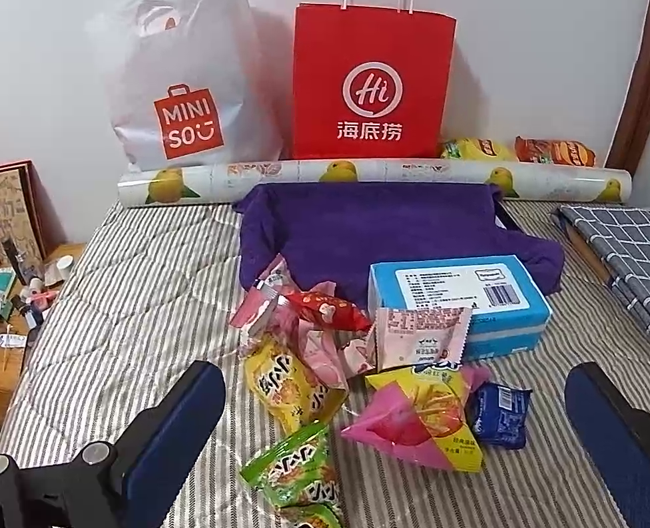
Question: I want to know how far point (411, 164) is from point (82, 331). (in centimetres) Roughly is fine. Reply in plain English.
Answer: Point (411, 164) and point (82, 331) are 48 centimetres apart.

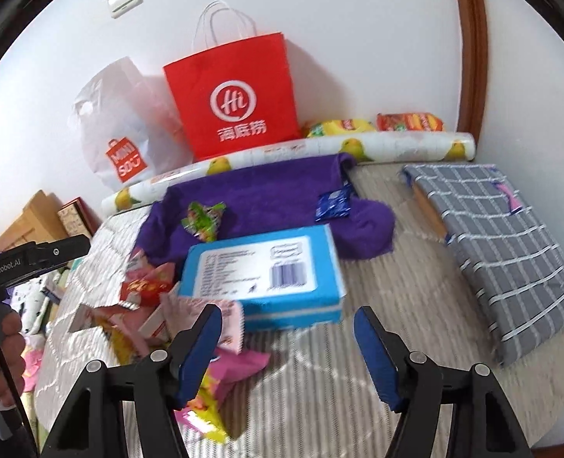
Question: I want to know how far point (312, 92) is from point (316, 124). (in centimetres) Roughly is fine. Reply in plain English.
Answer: Point (312, 92) and point (316, 124) are 9 centimetres apart.

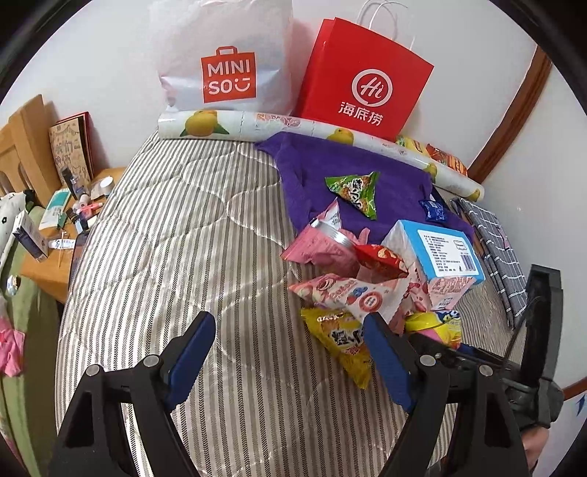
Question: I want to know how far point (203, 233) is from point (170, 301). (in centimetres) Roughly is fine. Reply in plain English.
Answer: Point (203, 233) and point (170, 301) are 9 centimetres apart.

